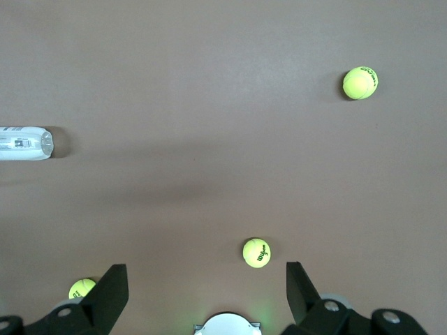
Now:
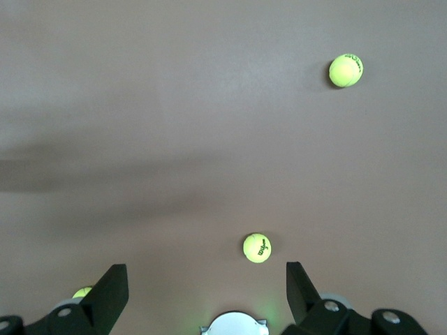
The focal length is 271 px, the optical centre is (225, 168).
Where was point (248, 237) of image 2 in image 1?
[248, 241]
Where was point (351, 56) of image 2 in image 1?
[367, 70]
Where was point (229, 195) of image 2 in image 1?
[232, 199]
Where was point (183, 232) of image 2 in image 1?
[184, 232]
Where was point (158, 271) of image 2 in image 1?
[156, 268]
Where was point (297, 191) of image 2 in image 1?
[300, 200]
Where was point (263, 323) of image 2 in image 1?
[257, 326]
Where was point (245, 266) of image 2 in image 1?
[243, 270]
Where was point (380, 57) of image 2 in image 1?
[396, 71]
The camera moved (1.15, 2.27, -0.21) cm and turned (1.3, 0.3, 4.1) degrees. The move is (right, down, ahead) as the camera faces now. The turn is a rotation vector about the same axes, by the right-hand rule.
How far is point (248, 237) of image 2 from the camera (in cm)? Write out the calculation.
Same point in image 1: (248, 241)
Lens distortion: small
Without the rotation = (248, 241) rotated by (-1.3, -0.3, -4.1) degrees = (252, 246)
Shift in y = 246 - 237 = 9 px, too small to triangulate
Estimated depth ≈ 67.1 cm
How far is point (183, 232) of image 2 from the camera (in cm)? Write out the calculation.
Same point in image 1: (184, 232)
Lens distortion: small
Without the rotation = (184, 232) rotated by (-1.3, -0.3, -4.1) degrees = (187, 241)
Shift in y = 241 - 232 = 9 px, too small to triangulate
Estimated depth ≈ 68.8 cm
